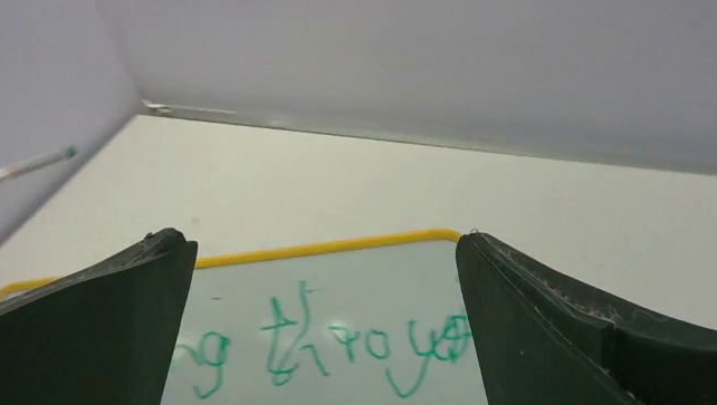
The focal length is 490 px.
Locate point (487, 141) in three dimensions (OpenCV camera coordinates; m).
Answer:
(0.196, -0.095, 0.749)

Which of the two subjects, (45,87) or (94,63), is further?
(94,63)

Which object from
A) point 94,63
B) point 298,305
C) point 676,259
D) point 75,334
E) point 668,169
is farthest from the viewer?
point 94,63

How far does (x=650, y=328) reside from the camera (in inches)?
2.92

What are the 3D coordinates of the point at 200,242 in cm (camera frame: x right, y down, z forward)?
(-22.4, 5.7, 67.8)

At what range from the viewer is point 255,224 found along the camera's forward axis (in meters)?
0.686

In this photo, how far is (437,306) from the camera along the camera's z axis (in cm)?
31.1

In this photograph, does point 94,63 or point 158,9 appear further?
point 94,63

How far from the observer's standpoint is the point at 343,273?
0.312m

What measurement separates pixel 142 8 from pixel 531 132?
66.9cm

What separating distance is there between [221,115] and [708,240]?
768 mm

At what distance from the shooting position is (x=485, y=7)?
603 millimetres

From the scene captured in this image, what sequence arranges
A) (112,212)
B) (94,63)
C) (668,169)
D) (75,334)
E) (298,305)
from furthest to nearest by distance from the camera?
1. (94,63)
2. (112,212)
3. (668,169)
4. (298,305)
5. (75,334)

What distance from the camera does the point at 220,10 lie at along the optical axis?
74.2 cm

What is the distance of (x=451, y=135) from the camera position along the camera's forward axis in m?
0.765

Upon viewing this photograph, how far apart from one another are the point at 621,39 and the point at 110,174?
80.0 cm

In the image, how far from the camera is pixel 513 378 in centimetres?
10.7

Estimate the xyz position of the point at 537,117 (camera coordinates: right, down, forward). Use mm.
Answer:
(254, -121, 697)

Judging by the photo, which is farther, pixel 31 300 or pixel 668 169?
pixel 668 169

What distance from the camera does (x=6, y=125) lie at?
72.5 cm

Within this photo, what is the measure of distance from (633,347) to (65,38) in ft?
3.120

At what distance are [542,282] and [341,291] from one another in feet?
0.737

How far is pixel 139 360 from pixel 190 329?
23.5cm
